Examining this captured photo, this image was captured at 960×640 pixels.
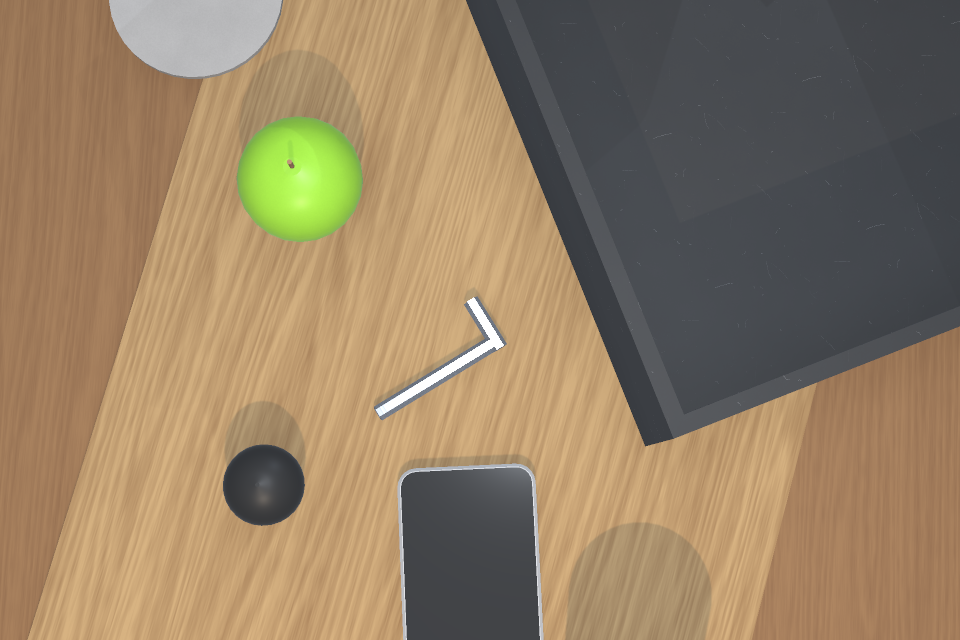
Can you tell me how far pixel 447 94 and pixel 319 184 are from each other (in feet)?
0.354

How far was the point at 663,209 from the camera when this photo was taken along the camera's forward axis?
2.563 feet

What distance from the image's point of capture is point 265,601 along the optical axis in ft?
2.495

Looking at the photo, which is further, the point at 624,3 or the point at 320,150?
the point at 624,3

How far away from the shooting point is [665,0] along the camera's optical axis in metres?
0.795

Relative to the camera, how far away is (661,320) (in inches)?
30.47

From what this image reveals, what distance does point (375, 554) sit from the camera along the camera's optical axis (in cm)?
76.3

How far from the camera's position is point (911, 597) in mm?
761

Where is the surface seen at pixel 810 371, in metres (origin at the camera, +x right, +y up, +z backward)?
(0.153, -0.024, -0.653)

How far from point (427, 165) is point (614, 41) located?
0.126 m

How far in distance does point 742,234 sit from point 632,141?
80mm

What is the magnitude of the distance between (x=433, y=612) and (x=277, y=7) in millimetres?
346

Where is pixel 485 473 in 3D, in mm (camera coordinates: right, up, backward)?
(3, -83, -760)

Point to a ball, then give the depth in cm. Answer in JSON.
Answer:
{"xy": [263, 485], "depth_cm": 72.5}

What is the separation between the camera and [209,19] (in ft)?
2.608

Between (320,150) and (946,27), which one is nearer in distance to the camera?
(320,150)

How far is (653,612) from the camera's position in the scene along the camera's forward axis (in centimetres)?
75.8
